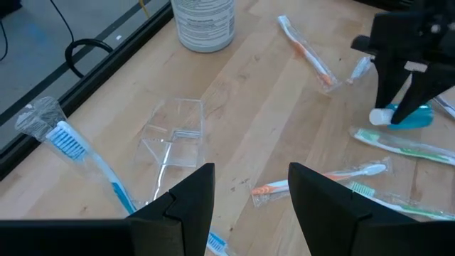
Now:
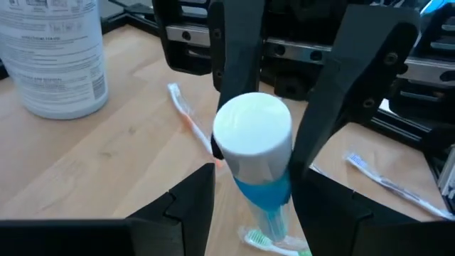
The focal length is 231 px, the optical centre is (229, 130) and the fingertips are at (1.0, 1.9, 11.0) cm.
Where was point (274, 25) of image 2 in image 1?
out of view
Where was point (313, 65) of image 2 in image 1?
out of view
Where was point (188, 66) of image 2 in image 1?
out of view
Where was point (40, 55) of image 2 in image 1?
[202, 3]
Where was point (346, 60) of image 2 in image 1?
out of view
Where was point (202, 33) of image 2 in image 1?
out of view
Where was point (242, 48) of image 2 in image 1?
out of view
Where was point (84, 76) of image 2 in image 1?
[225, 16]
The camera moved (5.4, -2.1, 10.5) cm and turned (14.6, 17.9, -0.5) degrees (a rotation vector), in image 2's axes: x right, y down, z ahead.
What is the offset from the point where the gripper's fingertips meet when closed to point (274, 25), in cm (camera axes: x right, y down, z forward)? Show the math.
Same point in image 1: out of view, so can't triangulate
Estimated depth: about 12.7 cm
Right of the camera = (x - centre x) * depth / focal length = (274 - 229) * 12.7 / 231 = 2.5 cm
Down from the camera = (y - centre y) * depth / focal length = (25 - 130) * 12.7 / 231 = -5.8 cm
Offset = (right, down, depth) - fingertips = (2.5, -5.8, 12.7) - (1.0, 1.9, 11.0) = (1.5, -7.7, 1.7) cm
Between the fingers? no
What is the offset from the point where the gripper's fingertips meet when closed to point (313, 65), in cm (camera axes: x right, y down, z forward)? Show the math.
Same point in image 1: out of view, so can't triangulate
Estimated depth: about 13.3 cm
Right of the camera = (x - centre x) * depth / focal length = (313 - 229) * 13.3 / 231 = 4.8 cm
Down from the camera = (y - centre y) * depth / focal length = (65 - 130) * 13.3 / 231 = -3.7 cm
Offset = (right, down, depth) - fingertips = (4.8, -3.7, 13.3) - (1.0, 1.9, 11.0) = (3.8, -5.6, 2.3) cm
Between the fingers? no
